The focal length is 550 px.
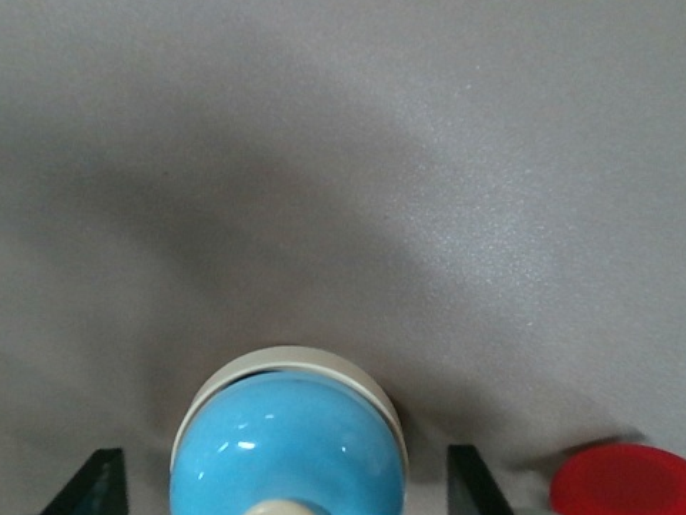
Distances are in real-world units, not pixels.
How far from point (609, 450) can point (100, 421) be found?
0.458 feet

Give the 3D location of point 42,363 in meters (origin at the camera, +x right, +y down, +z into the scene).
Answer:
(-0.083, 0.029, 0.148)

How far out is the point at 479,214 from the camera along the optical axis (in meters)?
0.15

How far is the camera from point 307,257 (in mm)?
146

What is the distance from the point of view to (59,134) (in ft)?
0.46

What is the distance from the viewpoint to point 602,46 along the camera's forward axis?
14.0 centimetres

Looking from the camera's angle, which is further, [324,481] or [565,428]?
[565,428]

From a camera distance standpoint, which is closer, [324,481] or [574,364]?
[324,481]

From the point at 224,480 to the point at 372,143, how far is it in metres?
0.09

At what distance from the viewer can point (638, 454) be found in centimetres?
14.7

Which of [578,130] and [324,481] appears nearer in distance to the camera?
[324,481]

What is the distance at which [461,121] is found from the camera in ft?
0.47

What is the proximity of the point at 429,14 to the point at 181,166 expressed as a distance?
0.07 m

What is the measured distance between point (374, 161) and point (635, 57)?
7.1 cm

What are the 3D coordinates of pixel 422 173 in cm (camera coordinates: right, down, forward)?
(2.1, -2.2, 14.4)

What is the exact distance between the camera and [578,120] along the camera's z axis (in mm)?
143

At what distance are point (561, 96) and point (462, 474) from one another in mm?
97

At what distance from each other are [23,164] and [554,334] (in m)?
0.15

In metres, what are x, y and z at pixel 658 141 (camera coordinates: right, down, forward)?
(0.081, -0.030, 0.144)

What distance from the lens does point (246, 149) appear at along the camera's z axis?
0.14m

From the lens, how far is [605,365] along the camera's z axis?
15.3 cm
